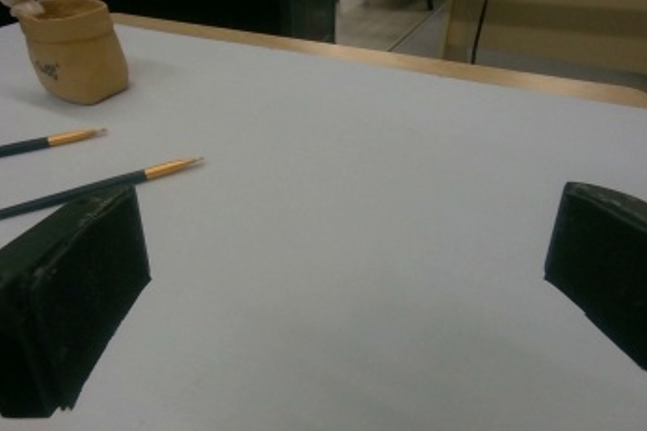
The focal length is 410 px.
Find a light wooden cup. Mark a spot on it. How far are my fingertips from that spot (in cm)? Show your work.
Where the fingertips would meet: pixel (349, 231), depth ≈ 11.2 cm
Light wooden cup: pixel (75, 52), depth ≈ 34.6 cm
Ahead = object depth − fingertip depth = 34.6 − 11.2 = 23.4 cm
Right of the fingertips ≈ -21.8 cm
Down from the fingertips ≈ -14.0 cm
Total distance = √(ahead² + right² + down²) = √(23.4² + (-21.8)² + (-14.0)²) = 34.9 cm
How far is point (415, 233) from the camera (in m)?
0.236
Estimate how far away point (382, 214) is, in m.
0.251
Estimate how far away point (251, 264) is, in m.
0.222
